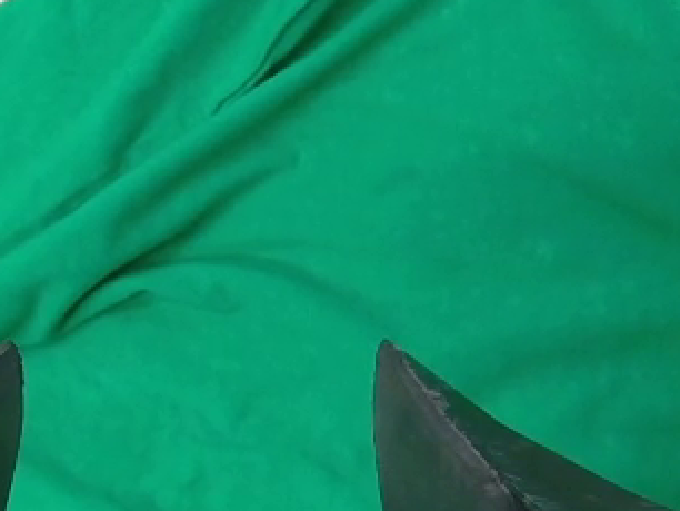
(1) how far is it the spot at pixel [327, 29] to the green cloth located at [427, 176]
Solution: 5.9 cm
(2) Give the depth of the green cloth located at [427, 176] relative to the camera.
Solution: 28.1 cm
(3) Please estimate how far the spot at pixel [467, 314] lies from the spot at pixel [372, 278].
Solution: 3.1 cm
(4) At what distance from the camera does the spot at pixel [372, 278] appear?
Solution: 28.2 cm
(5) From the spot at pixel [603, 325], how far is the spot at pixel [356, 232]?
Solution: 7.8 cm
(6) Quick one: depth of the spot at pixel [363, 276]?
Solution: 28.3 cm
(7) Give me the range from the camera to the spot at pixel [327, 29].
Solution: 28.9 cm
